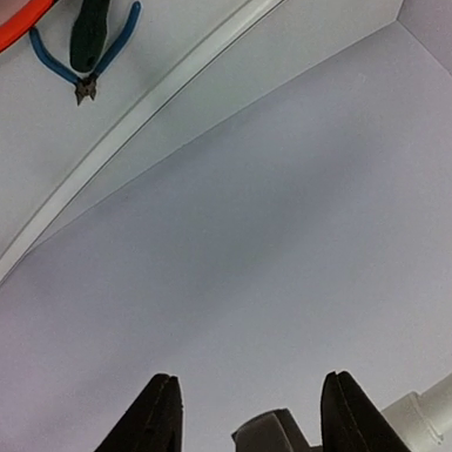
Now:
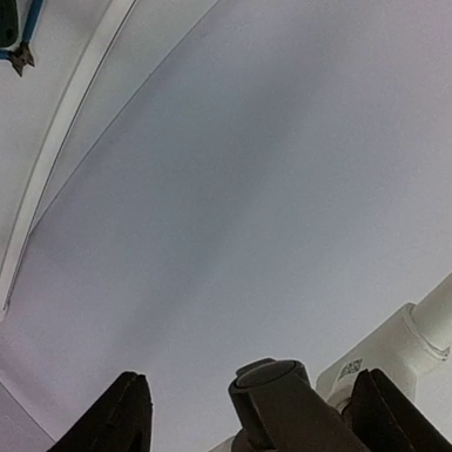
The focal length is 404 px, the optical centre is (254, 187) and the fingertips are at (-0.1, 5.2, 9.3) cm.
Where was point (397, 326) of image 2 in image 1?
[402, 410]
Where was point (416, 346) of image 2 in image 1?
[419, 427]
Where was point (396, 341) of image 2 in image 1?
[400, 422]
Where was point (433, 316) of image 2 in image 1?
[437, 403]
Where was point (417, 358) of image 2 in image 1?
[419, 438]
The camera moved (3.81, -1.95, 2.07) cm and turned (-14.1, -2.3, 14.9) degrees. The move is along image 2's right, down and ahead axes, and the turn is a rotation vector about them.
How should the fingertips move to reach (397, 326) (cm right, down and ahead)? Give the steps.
Same point in image 1: (402, 410)
Lens distortion: too large to triangulate
Depth ≈ 16.8 cm
Right of the camera ≈ 6.5 cm
Down from the camera ≈ 6.3 cm
Offset = (right, down, depth) - fingertips = (6.5, 6.3, 16.8) - (-0.1, 5.2, 9.3) = (6.6, 1.1, 7.5) cm
Between the fingers? no
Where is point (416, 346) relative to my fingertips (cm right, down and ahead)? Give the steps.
Same point in image 1: (419, 427)
Lens distortion: too large to triangulate
Depth ≈ 15.8 cm
Right of the camera ≈ 7.1 cm
Down from the camera ≈ 7.0 cm
Offset = (right, down, depth) - fingertips = (7.1, 7.0, 15.8) - (-0.1, 5.2, 9.3) = (7.2, 1.8, 6.5) cm
Between the fingers? no
